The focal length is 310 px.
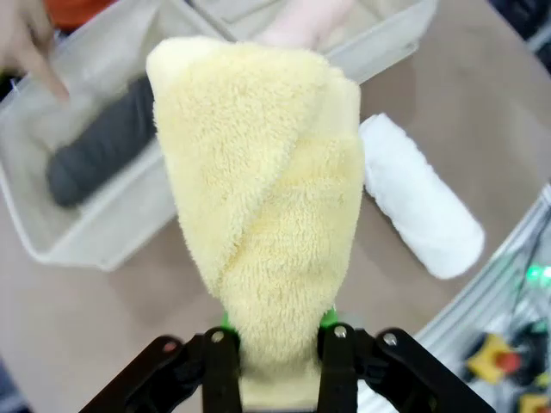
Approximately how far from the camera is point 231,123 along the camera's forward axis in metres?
0.084

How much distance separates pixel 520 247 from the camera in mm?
517

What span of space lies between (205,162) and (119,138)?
1.007ft

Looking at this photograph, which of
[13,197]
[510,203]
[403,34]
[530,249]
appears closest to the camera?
[13,197]

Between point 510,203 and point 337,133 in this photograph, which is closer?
point 337,133

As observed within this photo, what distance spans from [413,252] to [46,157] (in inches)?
21.05

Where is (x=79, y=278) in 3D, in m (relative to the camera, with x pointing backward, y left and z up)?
(-0.374, 0.274, -0.094)

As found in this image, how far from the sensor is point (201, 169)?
0.089 meters

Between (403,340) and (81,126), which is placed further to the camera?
(81,126)

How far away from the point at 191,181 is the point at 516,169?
52.2 centimetres

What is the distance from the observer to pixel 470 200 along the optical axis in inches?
15.22

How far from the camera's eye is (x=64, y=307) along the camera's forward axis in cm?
36.7

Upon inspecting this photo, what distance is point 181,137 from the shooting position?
8.7cm

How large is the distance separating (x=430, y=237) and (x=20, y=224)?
442 mm

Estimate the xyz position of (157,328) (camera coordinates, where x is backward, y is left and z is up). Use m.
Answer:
(-0.363, 0.149, -0.150)

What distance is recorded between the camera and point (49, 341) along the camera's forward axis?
35.8cm

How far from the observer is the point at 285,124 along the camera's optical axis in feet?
0.276

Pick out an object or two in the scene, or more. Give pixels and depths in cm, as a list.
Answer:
- yellow towel (258, 190): 8.8 cm
